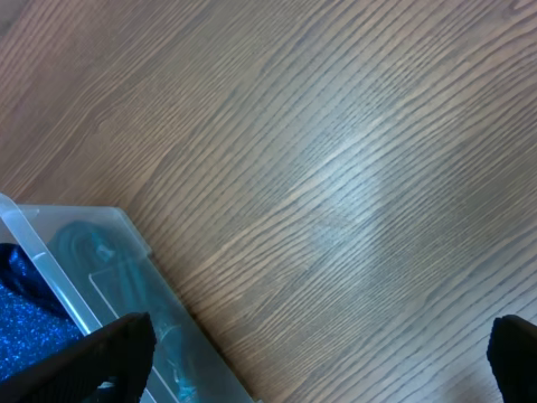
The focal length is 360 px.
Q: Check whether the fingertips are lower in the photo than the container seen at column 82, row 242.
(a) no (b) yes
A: b
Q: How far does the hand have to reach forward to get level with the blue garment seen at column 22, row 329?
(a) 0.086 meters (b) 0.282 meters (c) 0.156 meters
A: c
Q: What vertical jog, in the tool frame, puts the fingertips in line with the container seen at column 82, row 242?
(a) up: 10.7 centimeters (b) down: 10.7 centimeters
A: b
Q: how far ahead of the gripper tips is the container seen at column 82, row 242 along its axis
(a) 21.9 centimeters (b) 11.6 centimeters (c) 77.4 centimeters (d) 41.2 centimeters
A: a
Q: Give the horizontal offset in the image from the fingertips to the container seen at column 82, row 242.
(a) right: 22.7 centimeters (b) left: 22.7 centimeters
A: b
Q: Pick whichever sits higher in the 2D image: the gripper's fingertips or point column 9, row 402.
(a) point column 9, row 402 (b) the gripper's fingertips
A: b
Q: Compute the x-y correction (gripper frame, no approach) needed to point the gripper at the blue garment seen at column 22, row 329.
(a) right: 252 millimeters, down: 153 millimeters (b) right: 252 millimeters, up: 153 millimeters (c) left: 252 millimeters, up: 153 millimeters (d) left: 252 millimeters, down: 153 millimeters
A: d
